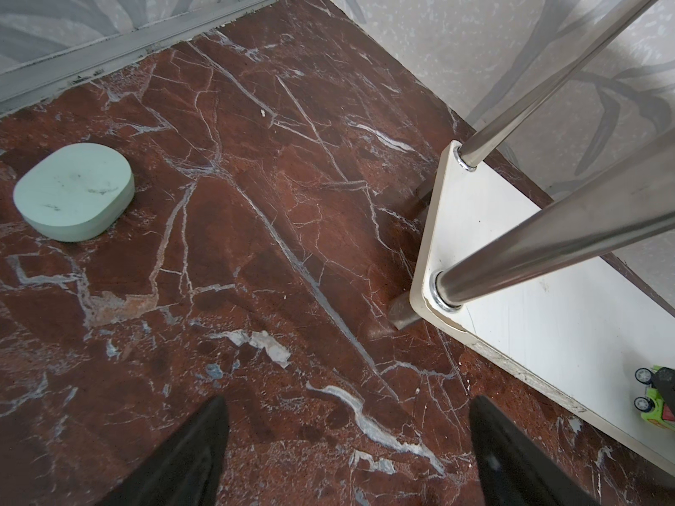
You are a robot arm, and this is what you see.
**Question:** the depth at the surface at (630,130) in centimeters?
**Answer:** ~42.7 cm

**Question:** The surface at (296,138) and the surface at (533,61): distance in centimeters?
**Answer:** ~40.4 cm

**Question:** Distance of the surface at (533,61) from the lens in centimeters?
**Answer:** ~42.3 cm

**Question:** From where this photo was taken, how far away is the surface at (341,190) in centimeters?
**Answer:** ~29.4 cm

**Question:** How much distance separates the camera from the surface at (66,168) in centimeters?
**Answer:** ~17.5 cm

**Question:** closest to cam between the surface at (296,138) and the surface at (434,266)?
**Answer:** the surface at (434,266)

